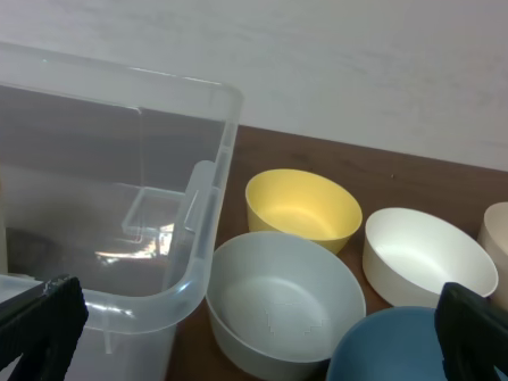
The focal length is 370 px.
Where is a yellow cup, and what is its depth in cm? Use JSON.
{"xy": [301, 206], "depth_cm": 42.1}
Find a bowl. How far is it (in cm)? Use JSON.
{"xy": [286, 305], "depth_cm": 30.3}
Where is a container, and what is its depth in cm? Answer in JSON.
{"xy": [115, 132], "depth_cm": 36.2}
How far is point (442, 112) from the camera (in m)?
0.582
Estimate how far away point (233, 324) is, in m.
0.279
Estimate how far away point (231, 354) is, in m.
0.240
